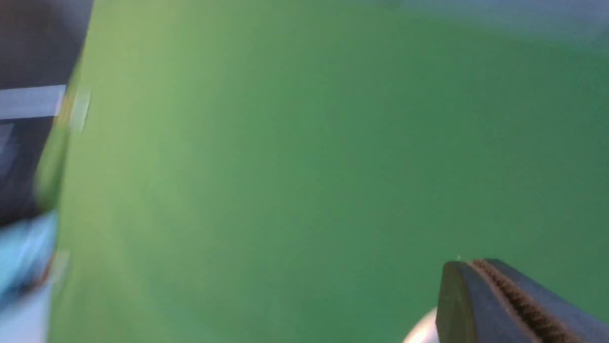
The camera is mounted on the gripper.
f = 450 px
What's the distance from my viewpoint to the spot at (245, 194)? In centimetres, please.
roughly 48.2 cm
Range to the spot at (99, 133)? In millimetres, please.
roughly 567 mm
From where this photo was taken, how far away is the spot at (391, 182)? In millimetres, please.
roughly 427 mm
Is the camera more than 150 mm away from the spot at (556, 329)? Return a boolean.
false
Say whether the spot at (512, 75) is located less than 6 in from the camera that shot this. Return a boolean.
false
